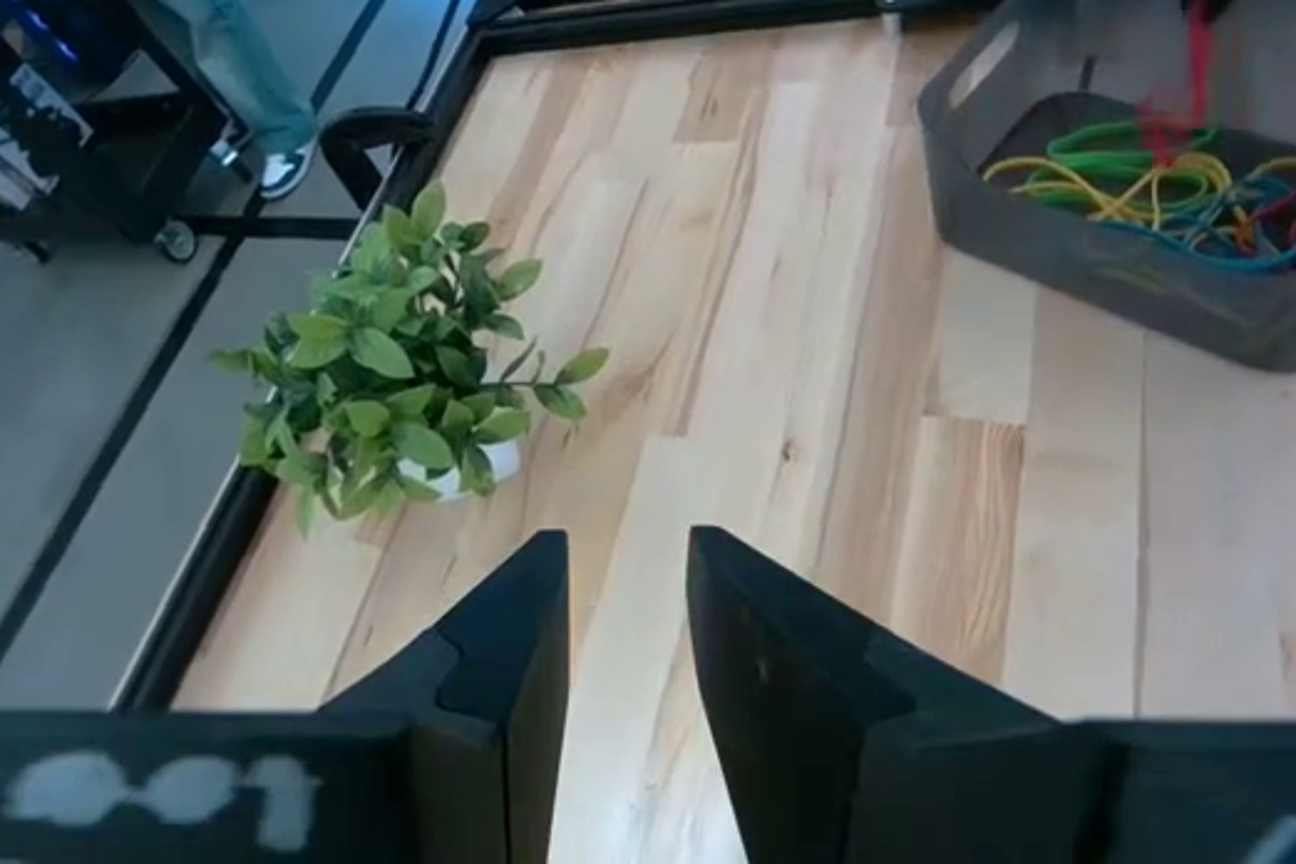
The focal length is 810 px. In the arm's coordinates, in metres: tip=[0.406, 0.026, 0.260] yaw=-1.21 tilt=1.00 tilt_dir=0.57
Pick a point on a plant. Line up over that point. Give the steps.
Plant: at (371, 363)
Going straight down, the gripper lands at: (797, 843)
Gap right in the image ~ -0.124 m
Gap up in the image ~ 0.153 m
Image right, in the arm's axes = (cos(yaw), sin(yaw)) = (cos(-1.21), sin(-1.21)) = (0.353, -0.936)
Image up, in the arm's axes = (-sin(yaw), cos(yaw)) = (0.936, 0.353)
Move = gap right * image right + gap up * image up = -0.124 * (0.353, -0.936) + 0.153 * (0.936, 0.353) = (0.099, 0.170) m
Target = tip + move = (0.406, 0.026) + (0.099, 0.170) = (0.505, 0.196) m
Length of the move = sqrt(0.099**2 + 0.170**2) = 0.197 m
Already lined up (within 0.02 m)? 0.197 >= 0.02, so no
